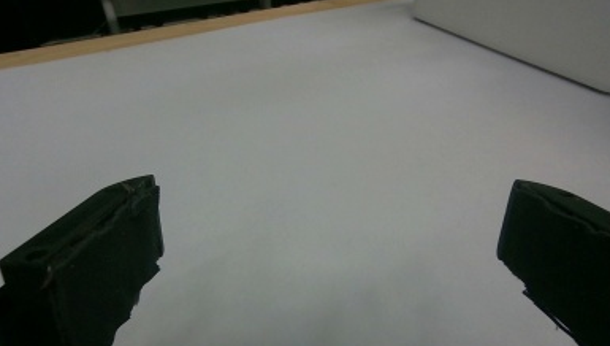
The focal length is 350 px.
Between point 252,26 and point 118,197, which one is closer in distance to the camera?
point 118,197

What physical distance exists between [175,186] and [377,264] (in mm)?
131

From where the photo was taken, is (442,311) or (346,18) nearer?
(442,311)

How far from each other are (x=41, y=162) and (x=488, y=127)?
1.095 ft

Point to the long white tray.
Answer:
(547, 27)

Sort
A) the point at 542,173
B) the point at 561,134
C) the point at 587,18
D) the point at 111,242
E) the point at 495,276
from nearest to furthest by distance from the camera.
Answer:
the point at 111,242 < the point at 495,276 < the point at 542,173 < the point at 561,134 < the point at 587,18

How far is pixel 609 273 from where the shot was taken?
63 mm

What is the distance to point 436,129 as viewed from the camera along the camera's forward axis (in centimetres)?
27.9

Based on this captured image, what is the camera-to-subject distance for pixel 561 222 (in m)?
0.07

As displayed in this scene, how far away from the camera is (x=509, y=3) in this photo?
0.38 metres

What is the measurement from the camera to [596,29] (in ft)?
1.07

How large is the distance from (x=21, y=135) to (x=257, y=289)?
21.4cm

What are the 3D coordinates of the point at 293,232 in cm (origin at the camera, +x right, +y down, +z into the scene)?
(-0.6, 3.4, 19.3)

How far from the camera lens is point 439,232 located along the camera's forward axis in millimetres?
200

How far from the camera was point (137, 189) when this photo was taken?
0.08 metres

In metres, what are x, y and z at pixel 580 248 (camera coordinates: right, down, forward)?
(0.054, 0.015, 0.067)

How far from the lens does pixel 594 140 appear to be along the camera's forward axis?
281mm

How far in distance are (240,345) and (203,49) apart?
31.5 centimetres
